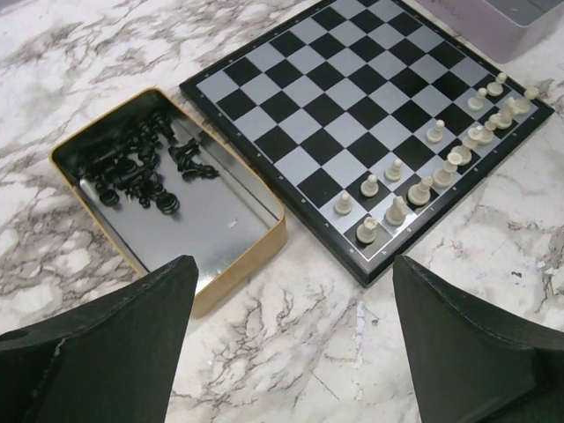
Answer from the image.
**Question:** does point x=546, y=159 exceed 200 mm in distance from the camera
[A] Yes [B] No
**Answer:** A

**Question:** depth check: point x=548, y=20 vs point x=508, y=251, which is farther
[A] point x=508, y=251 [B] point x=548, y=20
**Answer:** B

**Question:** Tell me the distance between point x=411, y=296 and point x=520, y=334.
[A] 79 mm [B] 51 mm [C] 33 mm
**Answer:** B

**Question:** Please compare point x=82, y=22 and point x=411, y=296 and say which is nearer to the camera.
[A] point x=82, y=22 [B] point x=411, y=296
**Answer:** B

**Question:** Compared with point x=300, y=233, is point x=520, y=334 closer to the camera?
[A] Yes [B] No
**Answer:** A

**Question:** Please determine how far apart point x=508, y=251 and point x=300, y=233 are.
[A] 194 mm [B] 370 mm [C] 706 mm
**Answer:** A

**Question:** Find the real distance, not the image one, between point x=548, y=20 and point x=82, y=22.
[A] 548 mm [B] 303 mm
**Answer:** A

